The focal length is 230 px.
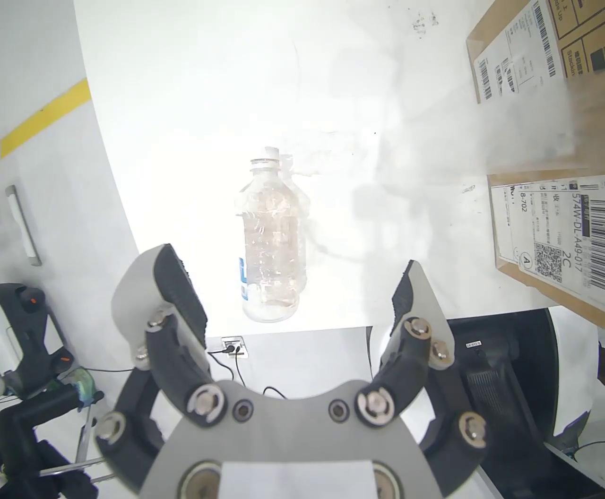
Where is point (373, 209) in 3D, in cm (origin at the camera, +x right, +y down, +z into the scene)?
(9.0, -4.7, 25.6)

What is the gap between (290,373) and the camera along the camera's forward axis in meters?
1.047

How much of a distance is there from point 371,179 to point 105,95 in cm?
36.3

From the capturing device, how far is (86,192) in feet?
3.405

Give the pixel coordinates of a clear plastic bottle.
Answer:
(271, 245)

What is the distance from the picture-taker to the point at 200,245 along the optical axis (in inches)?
12.18

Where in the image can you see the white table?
(198, 93)

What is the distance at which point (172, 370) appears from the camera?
7.0 centimetres

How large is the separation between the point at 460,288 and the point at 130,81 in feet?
1.572

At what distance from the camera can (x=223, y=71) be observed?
0.808ft

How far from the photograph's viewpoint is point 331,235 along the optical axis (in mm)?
272

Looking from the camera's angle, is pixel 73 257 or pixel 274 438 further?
pixel 73 257

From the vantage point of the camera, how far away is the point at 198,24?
23.7cm

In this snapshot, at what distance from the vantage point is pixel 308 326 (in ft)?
1.008

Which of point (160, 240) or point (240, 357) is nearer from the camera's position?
point (160, 240)

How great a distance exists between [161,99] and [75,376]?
1934 mm

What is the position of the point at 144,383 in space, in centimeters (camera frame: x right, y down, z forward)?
(-5.1, 4.5, 7.4)

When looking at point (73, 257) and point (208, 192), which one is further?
point (73, 257)

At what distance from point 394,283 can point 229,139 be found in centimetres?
26.2
